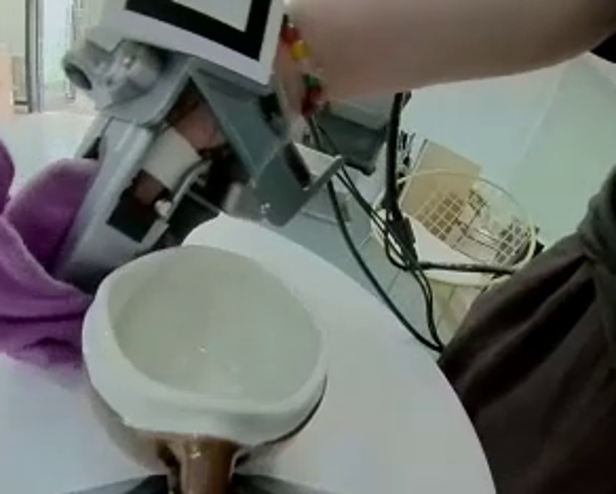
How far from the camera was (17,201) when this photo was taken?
106mm

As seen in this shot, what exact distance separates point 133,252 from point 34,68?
3.861m

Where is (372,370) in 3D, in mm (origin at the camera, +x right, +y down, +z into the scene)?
(53, 92, 243)

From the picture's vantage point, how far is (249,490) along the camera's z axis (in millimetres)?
70

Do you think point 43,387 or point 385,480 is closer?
point 43,387

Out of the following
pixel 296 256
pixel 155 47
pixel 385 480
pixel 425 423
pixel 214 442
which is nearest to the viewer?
pixel 214 442

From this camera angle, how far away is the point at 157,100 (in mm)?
103

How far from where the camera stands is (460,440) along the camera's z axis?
0.221 metres

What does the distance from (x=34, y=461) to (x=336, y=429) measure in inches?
6.77

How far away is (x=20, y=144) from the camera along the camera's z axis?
1850mm

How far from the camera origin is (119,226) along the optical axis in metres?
0.115

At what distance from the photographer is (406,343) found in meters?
0.292

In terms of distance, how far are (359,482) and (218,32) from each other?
0.220m

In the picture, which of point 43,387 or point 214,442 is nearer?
point 214,442

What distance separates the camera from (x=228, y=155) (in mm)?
146

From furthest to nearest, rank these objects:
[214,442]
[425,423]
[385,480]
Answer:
[425,423], [385,480], [214,442]

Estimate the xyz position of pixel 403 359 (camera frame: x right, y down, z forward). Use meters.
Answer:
(0.085, 0.091, 0.271)

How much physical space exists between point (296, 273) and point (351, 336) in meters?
0.079

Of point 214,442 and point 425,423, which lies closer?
point 214,442

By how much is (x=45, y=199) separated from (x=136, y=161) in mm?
51

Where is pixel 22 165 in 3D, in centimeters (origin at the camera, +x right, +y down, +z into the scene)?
(-183.1, -68.8, 161.1)

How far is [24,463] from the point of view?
7.8cm

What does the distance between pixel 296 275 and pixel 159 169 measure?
7.83 inches
